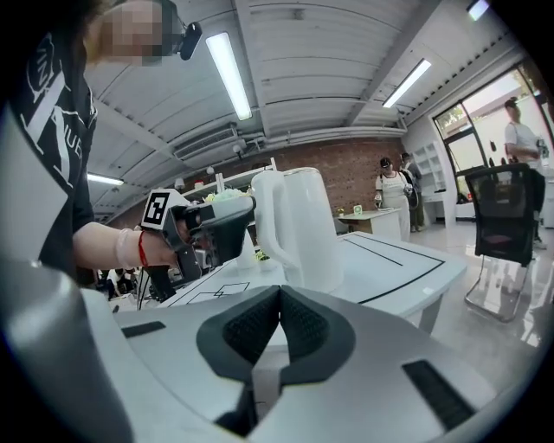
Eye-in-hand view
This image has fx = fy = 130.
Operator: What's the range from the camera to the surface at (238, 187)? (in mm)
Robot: 2578
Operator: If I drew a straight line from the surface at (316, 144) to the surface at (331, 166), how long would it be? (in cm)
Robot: 62.5
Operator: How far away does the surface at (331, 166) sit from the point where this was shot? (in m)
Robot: 2.647
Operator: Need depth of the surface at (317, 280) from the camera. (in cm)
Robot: 23.6
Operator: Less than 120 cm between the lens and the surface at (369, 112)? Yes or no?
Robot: no
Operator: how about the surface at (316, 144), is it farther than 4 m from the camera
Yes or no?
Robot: no
